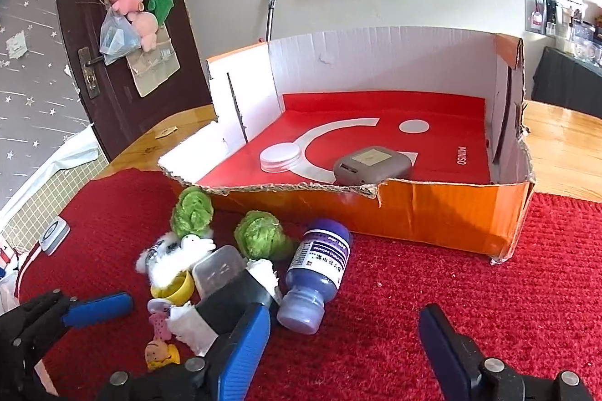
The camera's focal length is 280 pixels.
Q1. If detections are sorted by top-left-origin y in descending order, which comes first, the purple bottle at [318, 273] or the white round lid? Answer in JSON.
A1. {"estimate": "the purple bottle"}

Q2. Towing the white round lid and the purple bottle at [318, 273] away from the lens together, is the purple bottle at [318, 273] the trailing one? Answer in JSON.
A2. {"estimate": "yes"}

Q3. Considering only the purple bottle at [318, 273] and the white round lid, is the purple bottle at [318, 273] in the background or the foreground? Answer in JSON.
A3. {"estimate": "the foreground"}

